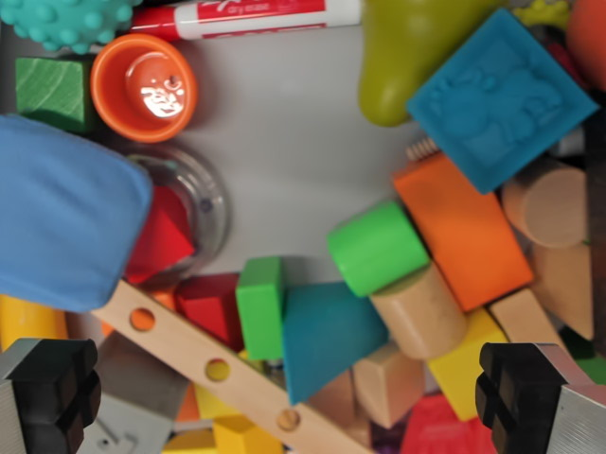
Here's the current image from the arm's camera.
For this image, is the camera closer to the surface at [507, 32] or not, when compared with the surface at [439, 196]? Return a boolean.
True
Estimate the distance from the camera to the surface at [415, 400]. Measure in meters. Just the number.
0.319
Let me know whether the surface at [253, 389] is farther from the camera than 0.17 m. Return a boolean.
True
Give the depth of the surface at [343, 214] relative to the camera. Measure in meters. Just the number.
0.289
